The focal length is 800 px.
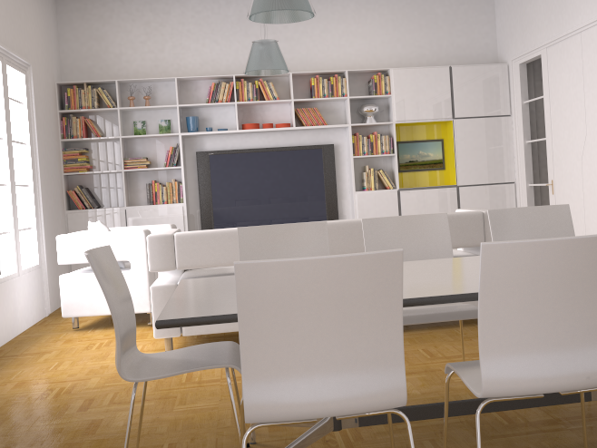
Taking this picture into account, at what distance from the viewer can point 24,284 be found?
7.46 m

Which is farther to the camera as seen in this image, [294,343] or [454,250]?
[454,250]

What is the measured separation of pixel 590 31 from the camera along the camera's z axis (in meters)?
7.43

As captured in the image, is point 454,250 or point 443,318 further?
point 454,250

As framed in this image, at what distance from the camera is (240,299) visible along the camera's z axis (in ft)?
7.40

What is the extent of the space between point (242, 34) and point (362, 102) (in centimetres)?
167

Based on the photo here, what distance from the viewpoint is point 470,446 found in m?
3.31

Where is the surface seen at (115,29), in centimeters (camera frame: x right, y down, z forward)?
(-217, -232, 972)

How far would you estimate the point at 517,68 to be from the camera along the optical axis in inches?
370

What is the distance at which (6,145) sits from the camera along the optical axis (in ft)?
23.7

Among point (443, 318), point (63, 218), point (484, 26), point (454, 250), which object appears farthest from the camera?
point (484, 26)

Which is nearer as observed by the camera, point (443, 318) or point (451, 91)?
point (443, 318)

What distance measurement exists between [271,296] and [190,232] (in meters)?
3.56

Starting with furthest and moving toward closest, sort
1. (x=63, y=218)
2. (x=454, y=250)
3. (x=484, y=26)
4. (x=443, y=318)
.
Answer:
(x=484, y=26) > (x=63, y=218) > (x=454, y=250) > (x=443, y=318)

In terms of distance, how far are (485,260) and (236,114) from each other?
294 inches

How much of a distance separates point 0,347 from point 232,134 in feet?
13.5

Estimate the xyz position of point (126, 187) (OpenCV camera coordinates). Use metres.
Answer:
(-2.00, -0.43, 9.59)

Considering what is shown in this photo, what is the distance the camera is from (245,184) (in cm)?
975

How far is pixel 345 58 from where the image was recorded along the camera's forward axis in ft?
32.6

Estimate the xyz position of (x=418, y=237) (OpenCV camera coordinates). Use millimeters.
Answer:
(649, 71, 4310)

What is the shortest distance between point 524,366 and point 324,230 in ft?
6.66

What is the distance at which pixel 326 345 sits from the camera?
7.52 ft

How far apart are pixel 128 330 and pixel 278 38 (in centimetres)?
707
